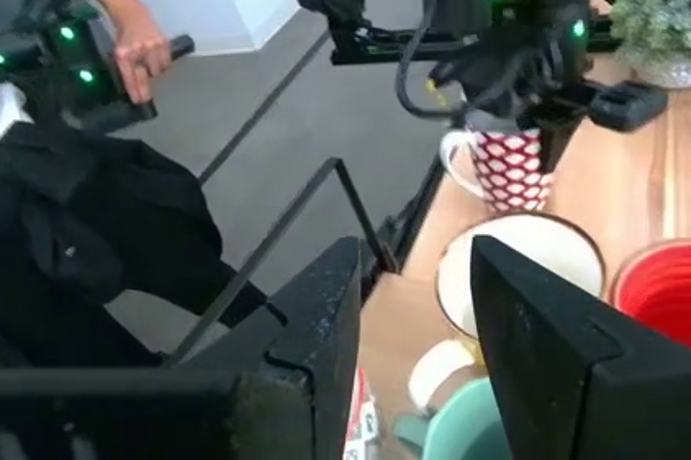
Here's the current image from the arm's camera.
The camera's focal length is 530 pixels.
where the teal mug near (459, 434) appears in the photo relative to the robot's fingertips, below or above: Below
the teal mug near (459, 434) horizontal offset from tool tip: Right by 3.6cm
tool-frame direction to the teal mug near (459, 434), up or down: Down
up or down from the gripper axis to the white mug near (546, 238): Down
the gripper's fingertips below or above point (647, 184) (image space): Below
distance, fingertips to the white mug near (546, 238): 21.8cm
